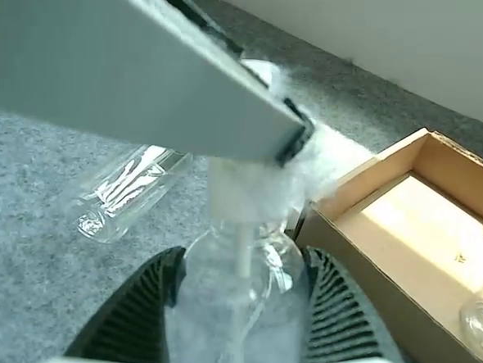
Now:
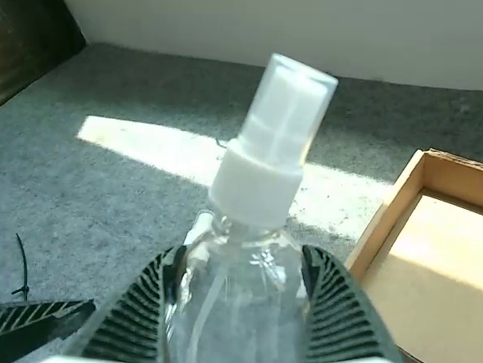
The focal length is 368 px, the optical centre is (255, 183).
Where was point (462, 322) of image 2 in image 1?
[419, 280]
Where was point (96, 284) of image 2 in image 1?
[64, 135]
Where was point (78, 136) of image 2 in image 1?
hidden
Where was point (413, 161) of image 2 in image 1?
[414, 136]
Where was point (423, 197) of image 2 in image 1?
[410, 177]
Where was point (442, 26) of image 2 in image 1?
[471, 48]
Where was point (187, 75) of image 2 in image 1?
[218, 14]
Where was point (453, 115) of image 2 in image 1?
[452, 130]
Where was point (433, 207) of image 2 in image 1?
[416, 187]
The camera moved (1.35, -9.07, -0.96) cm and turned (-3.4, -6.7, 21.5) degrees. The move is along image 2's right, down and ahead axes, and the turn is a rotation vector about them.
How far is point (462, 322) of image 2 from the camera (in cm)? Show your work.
In image 1: (419, 280)
Lens distortion: small
With the camera's turn undone = (419, 280) rotated by (3.4, 6.7, -21.5) degrees = (493, 185)
Shift in y = 185 - 322 = -137 px
Pixels from centre = 185 - 183 = 2 px
Depth = (focal length · move down - pixels from centre · move ahead) / shift = (368 · (-9.07) - 2 · (-0.96)) / (-137) = (-3337.76 - (-1.92)) / (-137) = -3335.84 / (-137) = 24.3 cm
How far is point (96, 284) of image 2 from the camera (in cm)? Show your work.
In image 1: (64, 135)
Lens distortion: small
With the camera's turn undone = (64, 135) rotated by (3.4, 6.7, -21.5) degrees = (106, 179)
Shift in y = 179 - 284 = -105 px
Pixels from centre = 179 - 183 = -4 px
Depth = (focal length · move down - pixels from centre · move ahead) / shift = (368 · (-9.07) - (-4) · (-0.96)) / (-105) = (-3337.76 - 3.84) / (-105) = -3341.6 / (-105) = 31.8 cm
